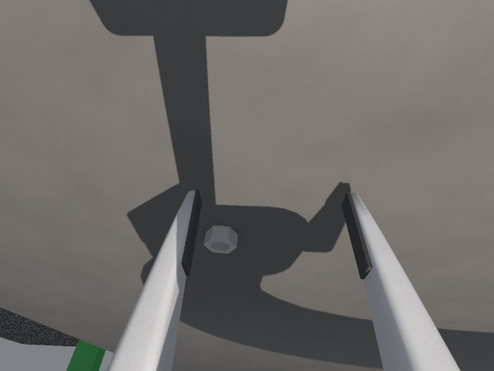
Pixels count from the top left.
Tell me the gap between the fingertips and point 433,55. I need it in centimetres. Number only.
=> 9
Is the fingertip distance to the nut @ 221,236 shorter than 4 centimeters? Answer yes or no.
=> no
how far is point 5,296 in front of gripper along the direction its pointing
I need it in centimetres. Number only.
=> 3
How far should I advance the hand so its fingertips are level with point 330,170? I need it in centimetres. Number only.
=> 1
